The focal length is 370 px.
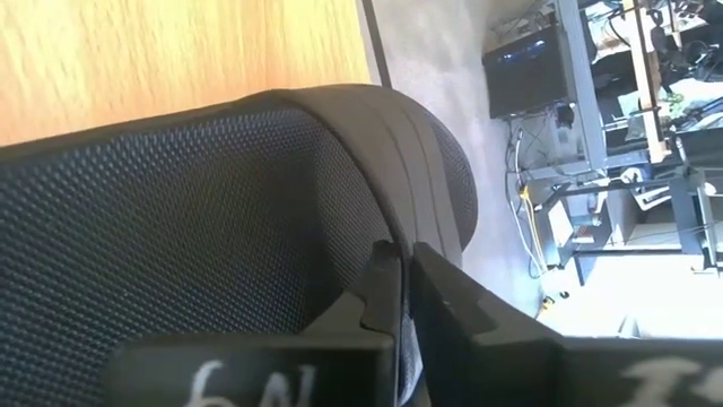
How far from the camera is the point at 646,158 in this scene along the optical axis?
2.274 meters

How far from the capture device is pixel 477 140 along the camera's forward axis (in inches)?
87.43

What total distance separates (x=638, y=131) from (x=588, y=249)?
1.278 meters

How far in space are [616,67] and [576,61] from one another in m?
0.372

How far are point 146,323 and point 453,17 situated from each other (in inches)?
94.96

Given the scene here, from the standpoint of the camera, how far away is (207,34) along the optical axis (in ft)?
0.468

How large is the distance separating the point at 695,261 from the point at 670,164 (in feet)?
2.159

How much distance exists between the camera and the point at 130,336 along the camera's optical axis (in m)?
0.095

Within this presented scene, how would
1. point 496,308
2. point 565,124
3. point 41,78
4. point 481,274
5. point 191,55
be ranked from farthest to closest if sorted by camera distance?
point 565,124 > point 481,274 > point 191,55 > point 41,78 > point 496,308

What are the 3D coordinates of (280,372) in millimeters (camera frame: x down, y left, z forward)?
(17, 8, 36)

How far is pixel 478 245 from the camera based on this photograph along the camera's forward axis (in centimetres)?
214.6

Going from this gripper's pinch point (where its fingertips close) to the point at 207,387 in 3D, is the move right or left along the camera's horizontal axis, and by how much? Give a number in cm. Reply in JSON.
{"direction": "left", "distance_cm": 2.6}

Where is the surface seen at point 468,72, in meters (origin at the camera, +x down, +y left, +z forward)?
(-0.779, -0.650, 2.206)

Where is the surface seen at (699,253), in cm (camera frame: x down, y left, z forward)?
(32.4, -213.9, 229.3)

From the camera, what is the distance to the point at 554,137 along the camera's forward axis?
2.588 metres

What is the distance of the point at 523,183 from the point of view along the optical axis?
263.5 centimetres

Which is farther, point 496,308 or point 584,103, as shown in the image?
point 584,103

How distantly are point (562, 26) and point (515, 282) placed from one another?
159.4 centimetres

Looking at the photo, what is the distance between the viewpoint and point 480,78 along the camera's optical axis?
7.595 ft

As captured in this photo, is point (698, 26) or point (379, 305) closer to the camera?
point (379, 305)

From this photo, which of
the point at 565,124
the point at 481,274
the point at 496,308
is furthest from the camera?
the point at 565,124

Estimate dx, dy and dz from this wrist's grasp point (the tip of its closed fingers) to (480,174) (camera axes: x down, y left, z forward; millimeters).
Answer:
(-187, -718, 2116)

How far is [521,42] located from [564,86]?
389mm

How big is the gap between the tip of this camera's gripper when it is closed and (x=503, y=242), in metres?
2.435

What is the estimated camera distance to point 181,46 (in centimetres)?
13.6

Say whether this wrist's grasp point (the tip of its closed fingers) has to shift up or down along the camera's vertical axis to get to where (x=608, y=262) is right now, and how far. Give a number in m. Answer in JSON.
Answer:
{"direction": "down", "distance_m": 0.519}

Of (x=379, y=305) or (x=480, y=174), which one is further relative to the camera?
(x=480, y=174)
